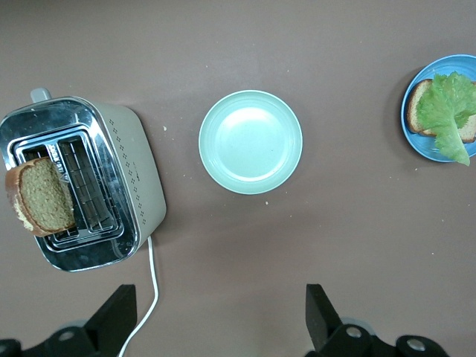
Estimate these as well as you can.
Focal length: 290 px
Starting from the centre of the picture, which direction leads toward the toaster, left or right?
Left
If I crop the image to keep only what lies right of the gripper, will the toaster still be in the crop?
No
